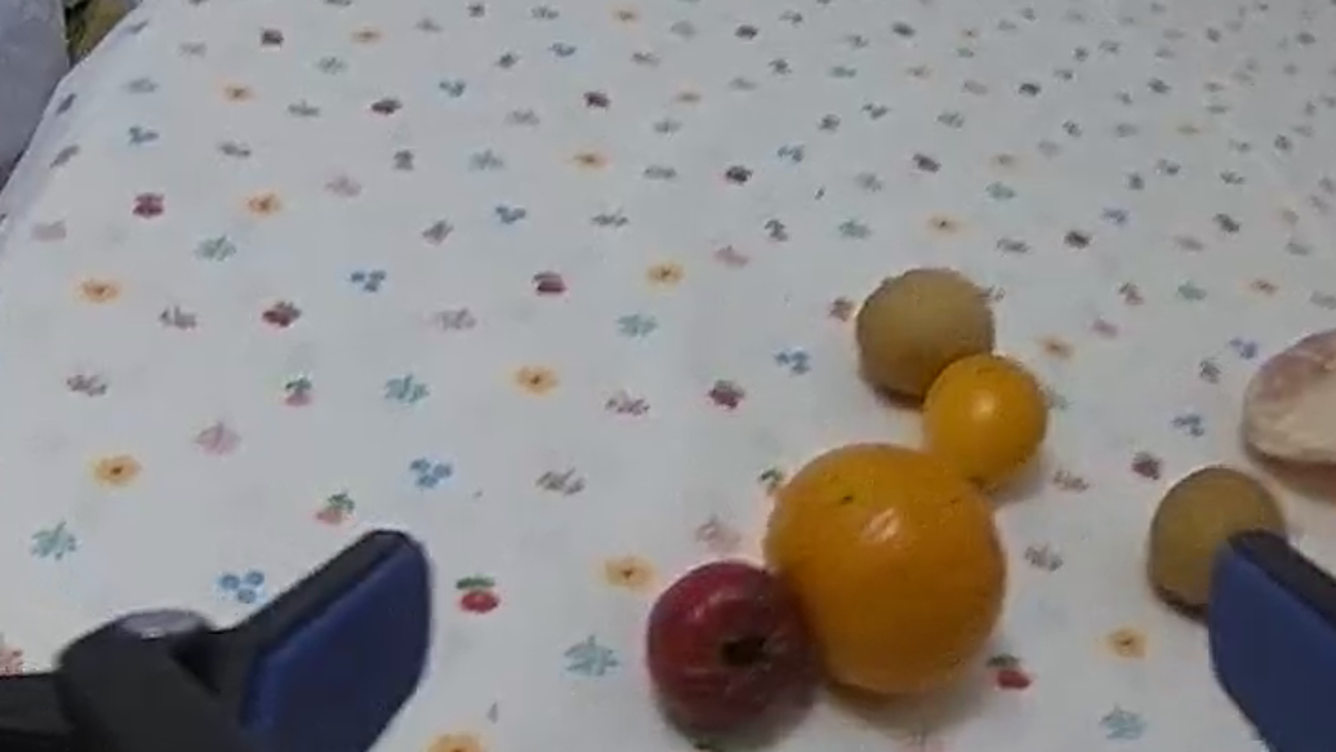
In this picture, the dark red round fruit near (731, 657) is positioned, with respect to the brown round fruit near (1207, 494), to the left.
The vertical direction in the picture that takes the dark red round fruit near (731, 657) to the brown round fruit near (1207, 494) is up.
